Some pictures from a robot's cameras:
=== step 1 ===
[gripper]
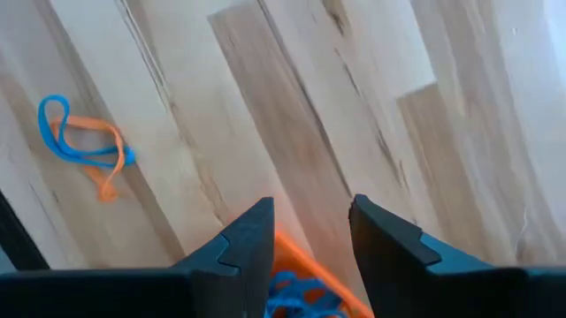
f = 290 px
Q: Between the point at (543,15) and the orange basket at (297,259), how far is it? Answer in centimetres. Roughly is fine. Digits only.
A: 25
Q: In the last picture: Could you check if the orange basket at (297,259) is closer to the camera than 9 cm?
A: no
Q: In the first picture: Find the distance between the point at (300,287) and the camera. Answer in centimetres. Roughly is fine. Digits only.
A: 21
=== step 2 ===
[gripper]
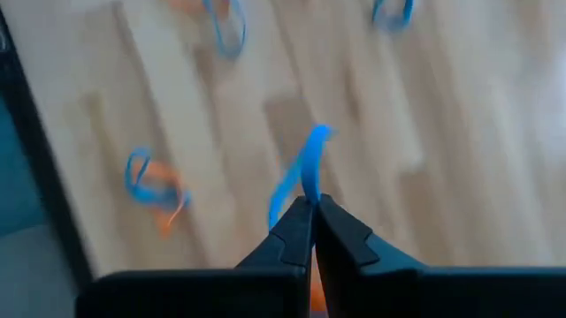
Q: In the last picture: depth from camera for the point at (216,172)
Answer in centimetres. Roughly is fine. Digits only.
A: 26
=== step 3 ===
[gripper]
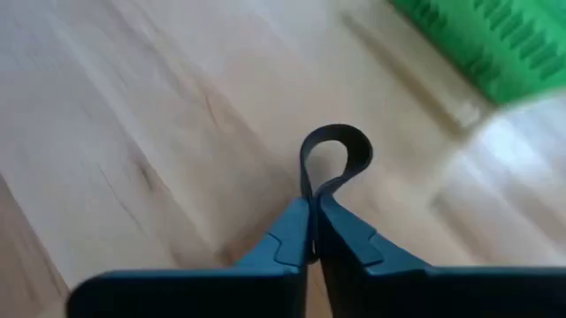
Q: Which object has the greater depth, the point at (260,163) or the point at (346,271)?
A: point at (260,163)
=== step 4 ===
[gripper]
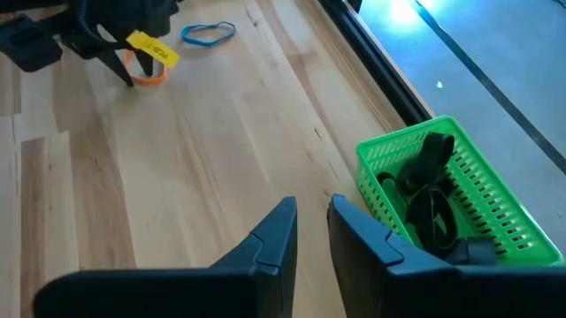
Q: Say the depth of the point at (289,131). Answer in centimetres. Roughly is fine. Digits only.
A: 33
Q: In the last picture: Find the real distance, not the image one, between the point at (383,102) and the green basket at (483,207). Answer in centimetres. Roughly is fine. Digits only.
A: 16
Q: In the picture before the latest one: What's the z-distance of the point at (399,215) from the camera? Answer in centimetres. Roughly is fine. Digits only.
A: 13
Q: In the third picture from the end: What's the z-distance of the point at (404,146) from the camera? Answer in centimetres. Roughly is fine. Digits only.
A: 27
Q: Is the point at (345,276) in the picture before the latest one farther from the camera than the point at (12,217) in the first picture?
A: no
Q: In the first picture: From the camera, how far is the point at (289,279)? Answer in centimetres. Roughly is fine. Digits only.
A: 21
